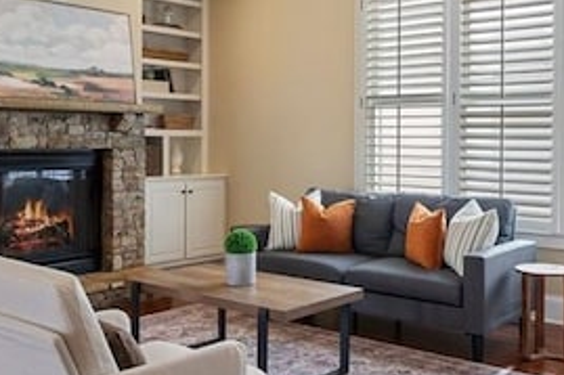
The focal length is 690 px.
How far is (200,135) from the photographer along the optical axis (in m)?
7.29

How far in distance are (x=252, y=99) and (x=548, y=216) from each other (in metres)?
3.21

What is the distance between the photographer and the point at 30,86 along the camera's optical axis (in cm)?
560

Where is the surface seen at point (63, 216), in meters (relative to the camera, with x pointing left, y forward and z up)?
(1.80, 6.06, -0.23)

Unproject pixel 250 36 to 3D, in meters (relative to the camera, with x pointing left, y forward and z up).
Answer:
(0.30, 6.85, 1.51)

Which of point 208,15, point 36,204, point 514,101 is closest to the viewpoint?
point 514,101

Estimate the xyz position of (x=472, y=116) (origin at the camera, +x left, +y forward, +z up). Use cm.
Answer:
(-149, 522, 56)

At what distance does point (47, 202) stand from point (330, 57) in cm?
269

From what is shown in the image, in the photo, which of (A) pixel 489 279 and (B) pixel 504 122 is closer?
(A) pixel 489 279

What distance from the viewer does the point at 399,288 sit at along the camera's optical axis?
14.5 feet

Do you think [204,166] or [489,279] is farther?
[204,166]

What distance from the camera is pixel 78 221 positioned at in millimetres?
6148

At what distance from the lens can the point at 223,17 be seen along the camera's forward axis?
23.4 feet

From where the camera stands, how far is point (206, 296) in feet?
12.7

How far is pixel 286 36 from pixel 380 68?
45.3 inches

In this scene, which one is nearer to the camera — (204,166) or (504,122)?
(504,122)

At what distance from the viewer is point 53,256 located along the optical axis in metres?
5.99

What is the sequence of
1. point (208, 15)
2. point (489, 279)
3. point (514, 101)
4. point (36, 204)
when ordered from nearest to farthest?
point (489, 279), point (514, 101), point (36, 204), point (208, 15)

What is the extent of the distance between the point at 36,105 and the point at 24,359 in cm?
358

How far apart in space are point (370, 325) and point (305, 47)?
8.82 feet

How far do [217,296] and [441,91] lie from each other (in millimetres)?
2624

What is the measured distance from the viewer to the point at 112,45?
614cm

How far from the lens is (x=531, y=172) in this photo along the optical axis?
4.91 meters
